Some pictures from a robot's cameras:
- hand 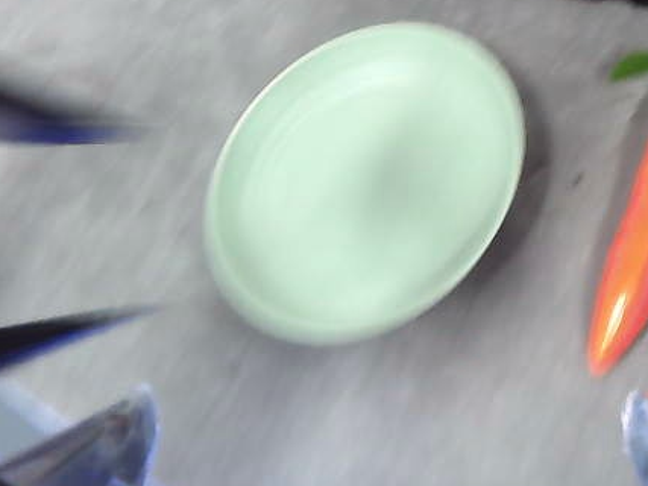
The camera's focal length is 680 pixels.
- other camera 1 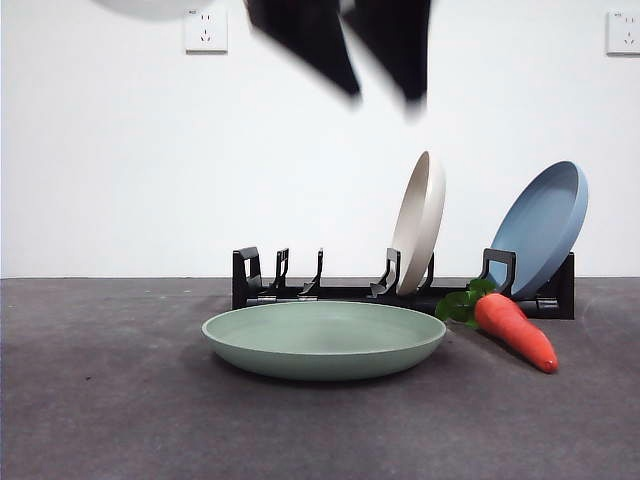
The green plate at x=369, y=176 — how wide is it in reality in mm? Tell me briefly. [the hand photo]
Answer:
Probably around 218 mm.
